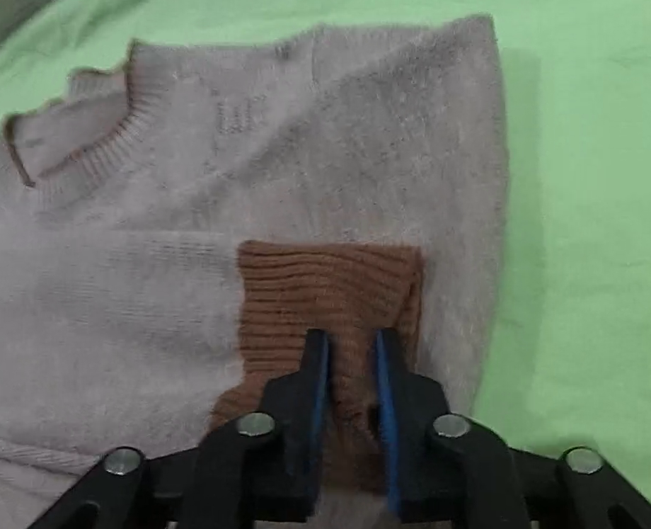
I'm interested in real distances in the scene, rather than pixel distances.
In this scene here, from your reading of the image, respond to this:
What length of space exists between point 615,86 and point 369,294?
0.129 metres

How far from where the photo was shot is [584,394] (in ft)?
0.355

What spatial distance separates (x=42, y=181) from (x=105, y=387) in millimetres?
128

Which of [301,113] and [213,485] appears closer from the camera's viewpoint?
[213,485]

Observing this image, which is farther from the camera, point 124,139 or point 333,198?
point 124,139

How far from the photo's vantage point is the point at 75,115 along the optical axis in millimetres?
210

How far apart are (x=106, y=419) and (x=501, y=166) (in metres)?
0.160

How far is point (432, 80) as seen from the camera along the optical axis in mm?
138

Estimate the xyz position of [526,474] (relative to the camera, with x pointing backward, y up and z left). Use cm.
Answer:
(-7.2, -4.2, -3.8)

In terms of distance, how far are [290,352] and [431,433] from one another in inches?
2.24

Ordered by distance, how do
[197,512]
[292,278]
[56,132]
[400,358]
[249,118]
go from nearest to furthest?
1. [197,512]
2. [400,358]
3. [292,278]
4. [249,118]
5. [56,132]

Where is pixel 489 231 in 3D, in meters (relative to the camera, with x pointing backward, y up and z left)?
(-0.119, 0.009, -0.047)

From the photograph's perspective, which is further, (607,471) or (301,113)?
(301,113)

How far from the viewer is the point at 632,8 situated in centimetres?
14.0

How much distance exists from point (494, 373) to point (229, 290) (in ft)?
0.285

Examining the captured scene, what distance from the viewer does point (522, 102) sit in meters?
0.143

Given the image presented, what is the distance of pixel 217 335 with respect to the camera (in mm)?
138

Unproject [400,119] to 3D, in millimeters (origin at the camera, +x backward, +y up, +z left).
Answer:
(-139, 48, -25)

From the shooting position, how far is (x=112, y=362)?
148mm

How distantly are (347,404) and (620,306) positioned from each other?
0.088m

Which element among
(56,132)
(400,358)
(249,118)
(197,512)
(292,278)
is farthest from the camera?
(56,132)

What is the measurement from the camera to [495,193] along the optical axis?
0.121 metres

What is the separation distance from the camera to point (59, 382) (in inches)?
5.98
